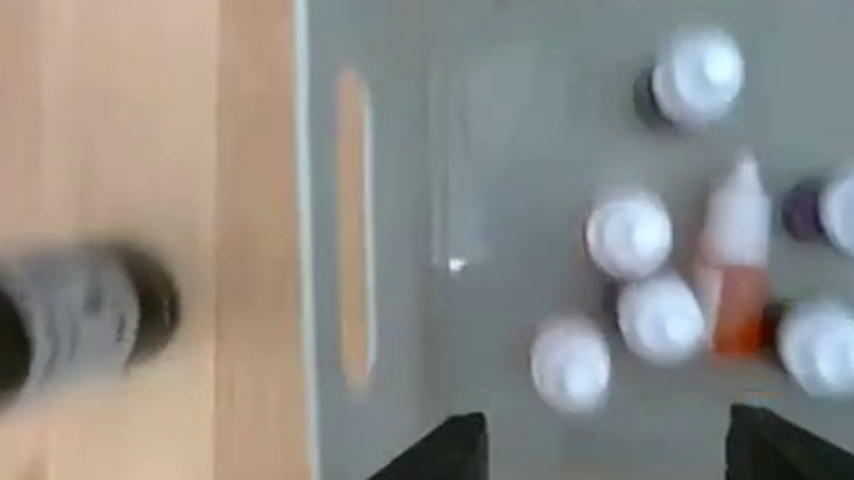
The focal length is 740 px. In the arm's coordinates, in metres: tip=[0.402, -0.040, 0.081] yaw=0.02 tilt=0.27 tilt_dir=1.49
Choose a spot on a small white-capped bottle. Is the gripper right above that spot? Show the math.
Small white-capped bottle: pixel (660, 315)
Where the gripper would land: (570, 358)
Gap right in the image ≈ 0.018 m
Gap up in the image ≈ 0.012 m
Image right, in the arm's axes = (cos(yaw), sin(yaw)) = (cos(0.02), sin(0.02)) = (1.000, 0.020)
Image up, in the arm's axes = (-sin(yaw), cos(yaw)) = (-0.020, 1.000)
Move = gap right · image right + gap up · image up = 0.018 · (1.000, 0.020) + 0.012 · (-0.020, 1.000) = (0.018, 0.012) m
Goal = tip + move = (0.402, -0.040) + (0.018, 0.012) = (0.420, -0.028) m
Distance to move = √(0.018² + 0.012²) = 0.022 m
Lined up (within 0.02 m)? 0.022 ≥ 0.02, so no
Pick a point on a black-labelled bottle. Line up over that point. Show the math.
Black-labelled bottle: pixel (12, 327)
Where the gripper would land: (570, 358)
Gap right in the image ≈ -0.103 m
Gap up in the image ≈ 0.013 m
Image right, in the arm's axes = (cos(yaw), sin(yaw)) = (cos(0.02), sin(0.02)) = (1.000, 0.020)
Image up, in the arm's axes = (-sin(yaw), cos(yaw)) = (-0.020, 1.000)
Move = gap right · image right + gap up · image up = -0.103 · (1.000, 0.020) + 0.013 · (-0.020, 1.000) = (-0.103, 0.011) m
Goal = tip + move = (0.402, -0.040) + (-0.103, 0.011) = (0.299, -0.029) m
Distance to move = √((-0.103)² + 0.011²) = 0.104 m
Lined up to begin with (within 0.02 m)? 0.104 ≥ 0.02, so no
